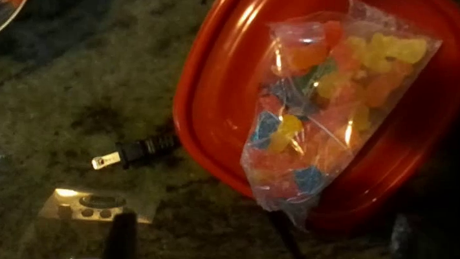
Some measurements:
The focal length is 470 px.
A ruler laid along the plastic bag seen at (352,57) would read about 11.2 cm.
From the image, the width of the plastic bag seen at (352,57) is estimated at 6.8 cm.
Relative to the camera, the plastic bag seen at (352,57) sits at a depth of 25.2 cm.
